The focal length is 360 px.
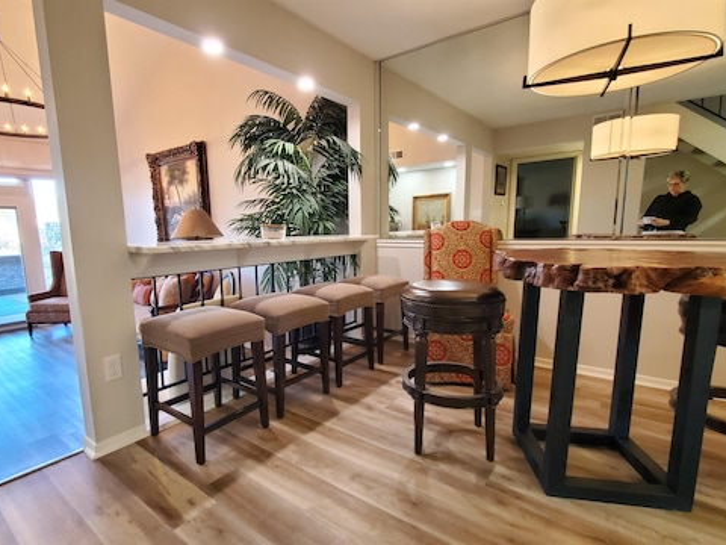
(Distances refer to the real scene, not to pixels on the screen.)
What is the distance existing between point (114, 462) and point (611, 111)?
3.44 m

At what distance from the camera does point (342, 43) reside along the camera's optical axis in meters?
2.92

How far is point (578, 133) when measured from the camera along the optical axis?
2636 millimetres

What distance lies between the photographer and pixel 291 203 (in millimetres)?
2989

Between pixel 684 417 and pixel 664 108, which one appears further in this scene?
pixel 664 108

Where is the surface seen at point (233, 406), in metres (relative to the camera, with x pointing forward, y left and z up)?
(2.15, 0.81, -0.83)

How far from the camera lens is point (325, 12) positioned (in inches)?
97.9

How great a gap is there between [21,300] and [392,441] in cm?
596

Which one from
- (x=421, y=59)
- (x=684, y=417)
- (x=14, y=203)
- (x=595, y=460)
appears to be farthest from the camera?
(x=14, y=203)

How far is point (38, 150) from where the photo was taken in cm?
463

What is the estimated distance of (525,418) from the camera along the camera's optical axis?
1.83m

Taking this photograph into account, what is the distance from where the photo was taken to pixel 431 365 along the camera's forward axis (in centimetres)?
193

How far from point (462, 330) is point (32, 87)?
18.4ft

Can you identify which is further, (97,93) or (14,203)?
(14,203)

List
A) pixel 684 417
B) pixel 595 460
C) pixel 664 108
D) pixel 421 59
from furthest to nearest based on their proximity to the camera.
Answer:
pixel 421 59, pixel 664 108, pixel 595 460, pixel 684 417

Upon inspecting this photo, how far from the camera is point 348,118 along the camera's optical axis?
324 cm

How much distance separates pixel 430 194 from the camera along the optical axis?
3.66 metres

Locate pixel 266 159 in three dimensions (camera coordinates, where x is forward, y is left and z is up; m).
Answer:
(2.76, 0.77, 0.89)

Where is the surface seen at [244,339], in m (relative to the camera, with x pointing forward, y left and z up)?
(1.72, 0.60, -0.33)

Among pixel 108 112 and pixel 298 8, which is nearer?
pixel 108 112

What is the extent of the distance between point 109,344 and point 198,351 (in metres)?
0.51

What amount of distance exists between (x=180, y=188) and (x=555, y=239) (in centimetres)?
438

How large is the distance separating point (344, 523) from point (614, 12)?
193 centimetres
